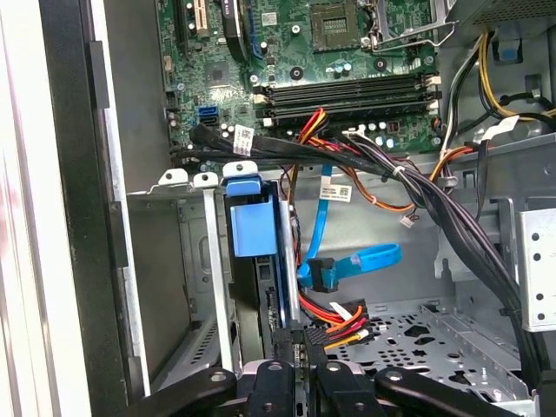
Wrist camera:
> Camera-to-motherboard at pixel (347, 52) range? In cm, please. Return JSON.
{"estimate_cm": 30.7}
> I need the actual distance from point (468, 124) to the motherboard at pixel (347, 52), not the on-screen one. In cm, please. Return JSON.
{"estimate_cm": 12.8}
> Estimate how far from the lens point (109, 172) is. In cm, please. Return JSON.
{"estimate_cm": 16.3}
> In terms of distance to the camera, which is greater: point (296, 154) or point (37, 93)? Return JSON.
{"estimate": "point (37, 93)"}
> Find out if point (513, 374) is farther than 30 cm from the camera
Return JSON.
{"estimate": false}
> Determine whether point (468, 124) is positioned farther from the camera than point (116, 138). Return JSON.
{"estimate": true}
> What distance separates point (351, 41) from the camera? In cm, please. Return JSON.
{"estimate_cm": 30.4}
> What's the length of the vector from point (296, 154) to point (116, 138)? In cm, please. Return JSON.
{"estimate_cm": 12.1}
